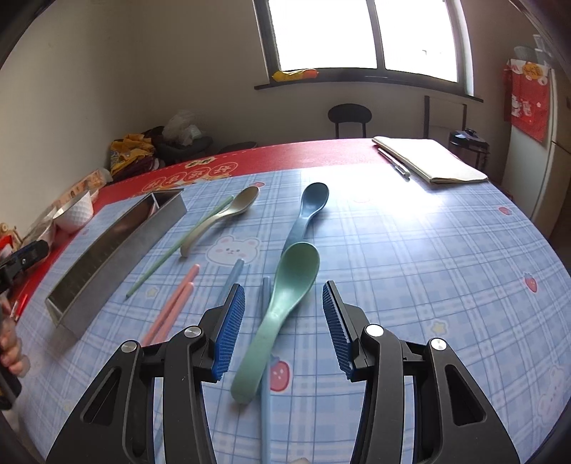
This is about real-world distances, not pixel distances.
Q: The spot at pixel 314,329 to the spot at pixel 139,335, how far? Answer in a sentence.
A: The 3D distance between the spot at pixel 314,329 and the spot at pixel 139,335 comes to 6.6 inches.
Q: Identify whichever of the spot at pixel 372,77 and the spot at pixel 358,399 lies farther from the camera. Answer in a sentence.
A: Depth comparison of the spot at pixel 372,77 and the spot at pixel 358,399: the farther is the spot at pixel 372,77.
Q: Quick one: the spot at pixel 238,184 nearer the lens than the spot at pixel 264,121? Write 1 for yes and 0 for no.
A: 1
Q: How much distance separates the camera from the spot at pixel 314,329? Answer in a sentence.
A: Along the camera's viewing axis, the spot at pixel 314,329 is 6.3 inches out.
